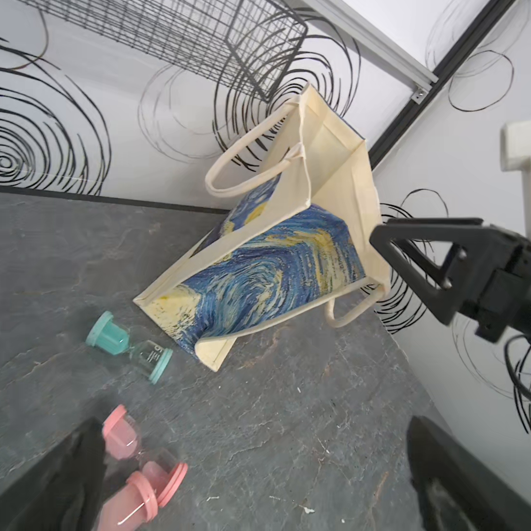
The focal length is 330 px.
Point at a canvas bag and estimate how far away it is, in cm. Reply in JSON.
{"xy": [301, 211], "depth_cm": 33.0}
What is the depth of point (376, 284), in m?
0.39
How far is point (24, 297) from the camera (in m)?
0.41
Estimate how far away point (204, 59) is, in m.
0.52
